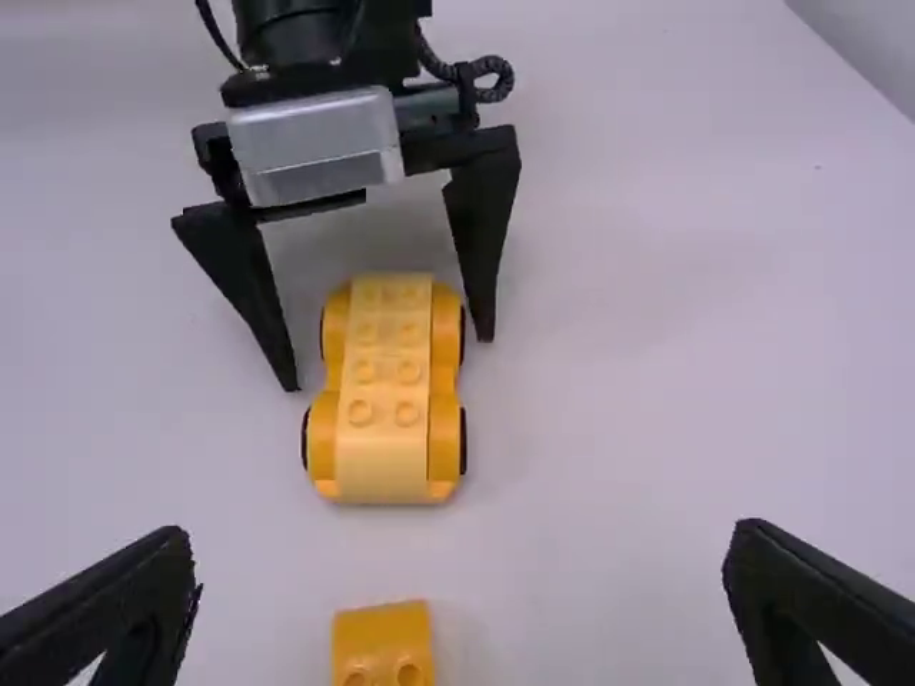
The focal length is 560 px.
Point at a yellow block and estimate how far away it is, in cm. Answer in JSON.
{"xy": [382, 645], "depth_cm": 17.7}
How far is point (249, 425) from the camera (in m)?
0.234
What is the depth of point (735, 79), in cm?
36.9
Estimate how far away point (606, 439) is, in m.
0.238
